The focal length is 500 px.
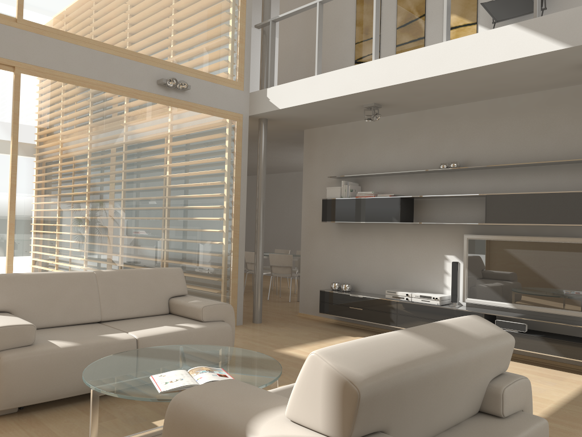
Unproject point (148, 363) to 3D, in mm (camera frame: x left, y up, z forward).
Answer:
(904, -918, 3199)

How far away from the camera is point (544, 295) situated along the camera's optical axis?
192 inches

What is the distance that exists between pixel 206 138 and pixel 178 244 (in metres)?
1.32

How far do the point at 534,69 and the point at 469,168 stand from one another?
49.5 inches

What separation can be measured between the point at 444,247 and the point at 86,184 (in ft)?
12.9

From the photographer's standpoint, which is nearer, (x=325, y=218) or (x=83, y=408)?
(x=83, y=408)

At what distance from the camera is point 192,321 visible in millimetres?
4345

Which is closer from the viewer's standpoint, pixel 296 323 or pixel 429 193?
pixel 429 193

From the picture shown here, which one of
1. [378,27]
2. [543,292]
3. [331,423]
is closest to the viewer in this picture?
[331,423]

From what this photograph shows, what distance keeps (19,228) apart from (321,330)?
3558 millimetres

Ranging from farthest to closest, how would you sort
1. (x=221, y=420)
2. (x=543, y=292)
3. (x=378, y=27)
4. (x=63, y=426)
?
(x=378, y=27)
(x=543, y=292)
(x=63, y=426)
(x=221, y=420)

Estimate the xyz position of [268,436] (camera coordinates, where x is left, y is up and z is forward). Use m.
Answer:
(0.07, -0.72, 1.67)

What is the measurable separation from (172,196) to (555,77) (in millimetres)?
4073

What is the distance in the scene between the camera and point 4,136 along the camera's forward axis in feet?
14.9

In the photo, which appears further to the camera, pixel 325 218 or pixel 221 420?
pixel 325 218

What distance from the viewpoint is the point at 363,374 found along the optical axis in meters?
1.62

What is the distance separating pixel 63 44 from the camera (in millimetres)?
4874

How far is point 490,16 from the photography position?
5.45m

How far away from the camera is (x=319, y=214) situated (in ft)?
23.2

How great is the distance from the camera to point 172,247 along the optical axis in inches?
226

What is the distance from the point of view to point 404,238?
611 centimetres

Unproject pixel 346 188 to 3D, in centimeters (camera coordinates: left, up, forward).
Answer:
(-71, 39, 645)

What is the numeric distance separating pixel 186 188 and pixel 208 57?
1.63m
